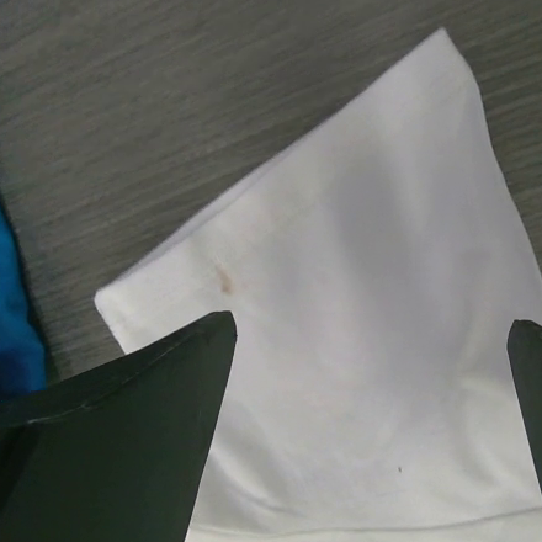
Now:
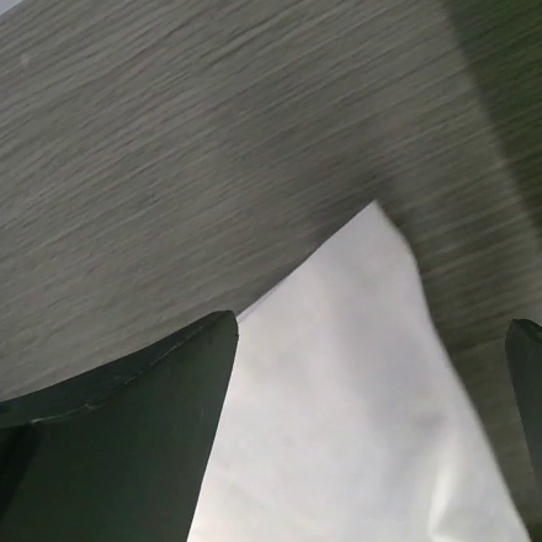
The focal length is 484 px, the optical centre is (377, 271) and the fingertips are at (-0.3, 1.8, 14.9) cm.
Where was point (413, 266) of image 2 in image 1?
[476, 101]
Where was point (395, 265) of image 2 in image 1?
[454, 100]
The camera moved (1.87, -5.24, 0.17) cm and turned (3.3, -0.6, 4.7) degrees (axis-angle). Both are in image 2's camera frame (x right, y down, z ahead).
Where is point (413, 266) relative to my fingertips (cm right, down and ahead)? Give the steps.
Same point in image 1: (476, 101)
Lens distortion: small
With the camera's turn undone = (476, 101) rotated by (-3.3, 0.6, -4.7) degrees = (466, 124)
Parallax in y = 124 − 266 = -142 px
Pixels from centre = 124 − 271 = -147 px
Depth = (focal length × move down − pixels from centre × move ahead) ÷ parallax = (484 × (-5.24) − (-147) × 0.17) ÷ (-142) = (-2536.16 − (-24.99)) ÷ (-142) = -2511.17 ÷ (-142) = 17.7 cm
Right of the camera = (x − centre x) × depth ÷ focal length = (413 − 377) × 17.7 ÷ 484 = 1.3 cm
Down from the camera = (y − centre y) × depth ÷ focal length = (266 − 271) × 17.7 ÷ 484 = -0.2 cm
From the fingertips = (right, down, depth) − fingertips = (1.3, -0.2, 17.7) − (-0.3, 1.8, 14.9) = (1.6, -2.0, 2.8) cm
Between the fingers? no
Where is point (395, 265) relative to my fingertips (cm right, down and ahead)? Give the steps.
Same point in image 1: (454, 100)
Lens distortion: small
With the camera's turn undone = (454, 100) rotated by (-3.3, 0.6, -4.7) degrees = (445, 125)
Parallax in y = 125 − 265 = -140 px
Pixels from centre = 125 − 271 = -146 px
Depth = (focal length × move down − pixels from centre × move ahead) ÷ parallax = (484 × (-5.24) − (-146) × 0.17) ÷ (-140) = (-2536.16 − (-24.82)) ÷ (-140) = -2511.34 ÷ (-140) = 17.9 cm
Right of the camera = (x − centre x) × depth ÷ focal length = (395 − 377) × 17.9 ÷ 484 = 0.7 cm
Down from the camera = (y − centre y) × depth ÷ focal length = (265 − 271) × 17.9 ÷ 484 = -0.2 cm
From the fingertips = (right, down, depth) − fingertips = (0.7, -0.2, 17.9) − (-0.3, 1.8, 14.9) = (1.0, -2.0, 3.0) cm
Between the fingers? no
